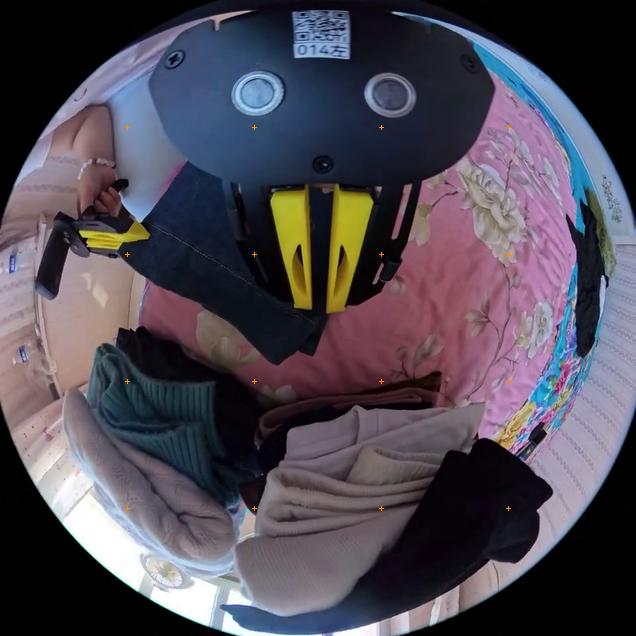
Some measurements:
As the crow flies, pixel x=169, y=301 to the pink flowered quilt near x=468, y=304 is 516 mm.
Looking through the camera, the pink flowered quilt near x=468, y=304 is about 254 mm away.
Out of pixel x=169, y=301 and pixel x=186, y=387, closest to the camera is pixel x=186, y=387.
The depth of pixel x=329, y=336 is 269 mm.
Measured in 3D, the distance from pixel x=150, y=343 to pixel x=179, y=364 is 72 mm.
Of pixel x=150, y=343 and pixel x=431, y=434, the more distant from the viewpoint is pixel x=150, y=343.
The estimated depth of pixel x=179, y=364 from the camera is 234 mm.
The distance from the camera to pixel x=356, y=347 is 272 mm.
